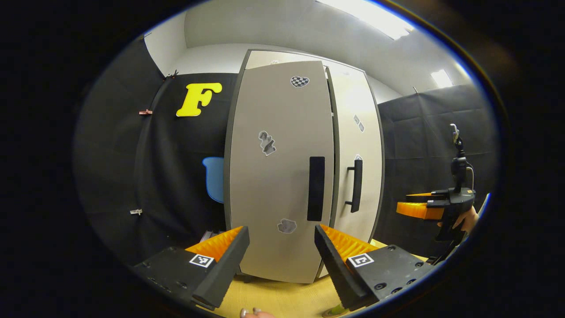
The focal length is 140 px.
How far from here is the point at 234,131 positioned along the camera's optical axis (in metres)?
0.345

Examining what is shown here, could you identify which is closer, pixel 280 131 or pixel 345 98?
pixel 280 131

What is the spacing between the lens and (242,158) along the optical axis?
33.7 cm

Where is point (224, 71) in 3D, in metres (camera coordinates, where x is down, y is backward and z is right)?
(-0.742, -0.777, -0.421)

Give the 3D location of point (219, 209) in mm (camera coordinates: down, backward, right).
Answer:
(317, -715, -362)

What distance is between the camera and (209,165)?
2.339 feet

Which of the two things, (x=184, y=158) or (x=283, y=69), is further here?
(x=184, y=158)

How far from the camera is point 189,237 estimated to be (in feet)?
2.072

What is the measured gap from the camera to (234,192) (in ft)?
1.094

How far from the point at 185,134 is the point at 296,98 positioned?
2.255 feet

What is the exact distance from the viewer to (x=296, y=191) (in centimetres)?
31.7

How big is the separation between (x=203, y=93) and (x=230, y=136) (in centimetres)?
66.1

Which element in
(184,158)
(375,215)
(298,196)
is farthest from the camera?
(184,158)

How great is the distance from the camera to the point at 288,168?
1.057ft

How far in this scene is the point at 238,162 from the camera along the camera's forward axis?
338 mm

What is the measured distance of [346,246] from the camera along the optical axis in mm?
87

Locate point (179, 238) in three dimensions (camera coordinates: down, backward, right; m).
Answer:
(0.578, -0.600, -0.668)

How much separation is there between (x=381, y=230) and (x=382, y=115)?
1.279 meters

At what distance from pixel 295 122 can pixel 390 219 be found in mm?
1279

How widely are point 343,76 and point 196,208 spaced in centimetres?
104.9

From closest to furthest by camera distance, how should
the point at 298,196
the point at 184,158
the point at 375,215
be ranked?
1. the point at 298,196
2. the point at 375,215
3. the point at 184,158

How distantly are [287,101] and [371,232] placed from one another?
22.81 inches
